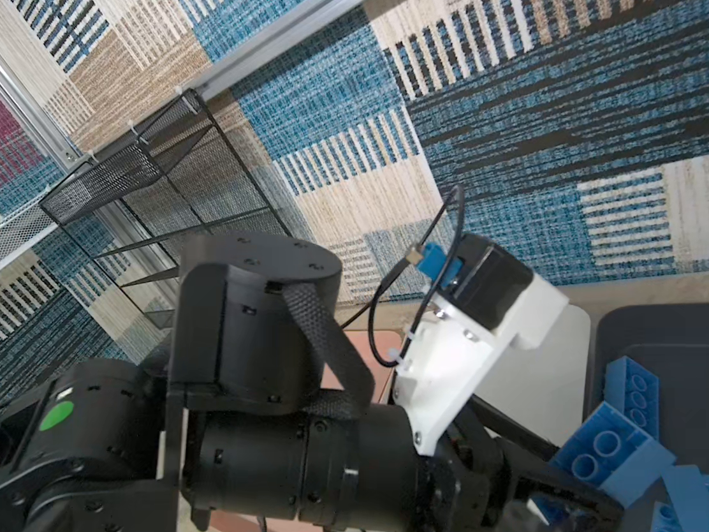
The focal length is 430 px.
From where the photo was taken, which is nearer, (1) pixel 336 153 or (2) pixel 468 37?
(2) pixel 468 37

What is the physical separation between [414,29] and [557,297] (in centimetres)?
35.6

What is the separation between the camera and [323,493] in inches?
7.45

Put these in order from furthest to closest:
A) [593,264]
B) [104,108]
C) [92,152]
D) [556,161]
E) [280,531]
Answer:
[92,152] → [104,108] → [593,264] → [556,161] → [280,531]

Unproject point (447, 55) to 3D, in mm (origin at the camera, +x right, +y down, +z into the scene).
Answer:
(91, -201, 464)

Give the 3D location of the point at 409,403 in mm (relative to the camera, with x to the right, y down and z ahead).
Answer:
(26, 65, 221)

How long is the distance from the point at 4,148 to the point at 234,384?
81.3 cm

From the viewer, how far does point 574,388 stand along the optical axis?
43.7 centimetres

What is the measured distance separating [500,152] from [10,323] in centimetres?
79.5

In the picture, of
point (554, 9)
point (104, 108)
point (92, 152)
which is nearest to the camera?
point (554, 9)

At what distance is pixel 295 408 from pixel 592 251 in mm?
467

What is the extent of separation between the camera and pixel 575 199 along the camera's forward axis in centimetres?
51.0

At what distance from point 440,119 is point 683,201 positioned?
0.245 metres

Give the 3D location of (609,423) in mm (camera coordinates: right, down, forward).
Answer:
(131, 78, 246)

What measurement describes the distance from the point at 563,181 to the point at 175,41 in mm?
499

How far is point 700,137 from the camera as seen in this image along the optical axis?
0.440 metres

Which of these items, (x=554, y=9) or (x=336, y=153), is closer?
(x=554, y=9)

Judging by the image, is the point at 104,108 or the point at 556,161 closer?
the point at 556,161

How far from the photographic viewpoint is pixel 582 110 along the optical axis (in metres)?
0.457

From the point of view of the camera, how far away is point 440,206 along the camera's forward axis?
0.575 meters

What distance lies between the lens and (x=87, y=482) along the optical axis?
0.498 ft

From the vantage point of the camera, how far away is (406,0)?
44.4 centimetres

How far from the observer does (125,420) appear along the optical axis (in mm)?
175
